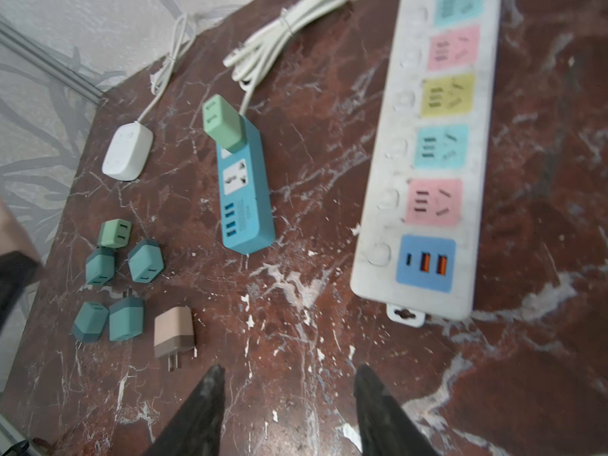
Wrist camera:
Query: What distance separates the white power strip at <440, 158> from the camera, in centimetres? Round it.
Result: 20 centimetres
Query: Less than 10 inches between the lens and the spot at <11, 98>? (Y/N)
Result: N
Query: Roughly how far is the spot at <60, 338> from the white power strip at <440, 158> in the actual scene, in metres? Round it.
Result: 0.63 metres
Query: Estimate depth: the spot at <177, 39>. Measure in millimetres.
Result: 480 millimetres
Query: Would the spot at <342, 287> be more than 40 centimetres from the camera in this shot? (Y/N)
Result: N
